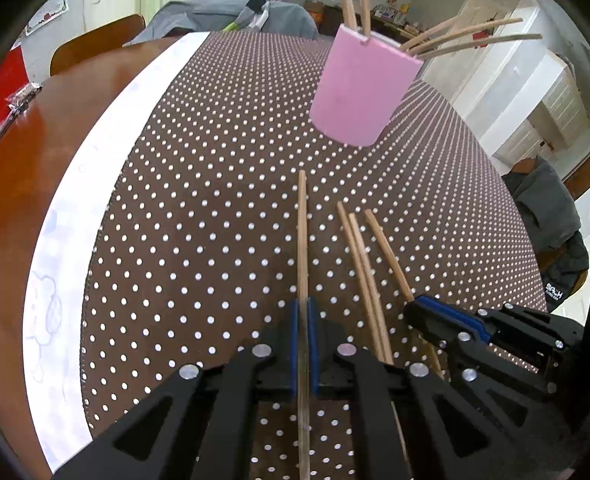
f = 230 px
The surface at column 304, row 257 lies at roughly 13.8 cm from the camera.
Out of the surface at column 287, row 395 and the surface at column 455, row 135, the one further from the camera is the surface at column 455, row 135.
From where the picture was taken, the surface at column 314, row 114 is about 20.6 cm away.
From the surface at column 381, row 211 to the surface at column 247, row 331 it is 13.2 cm.
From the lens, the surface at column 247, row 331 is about 11.7 cm away.
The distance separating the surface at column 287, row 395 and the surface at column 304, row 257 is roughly 8.6 cm.
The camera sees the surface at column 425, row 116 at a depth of 30.3 cm.
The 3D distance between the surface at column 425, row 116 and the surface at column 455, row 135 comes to 7.1 cm.
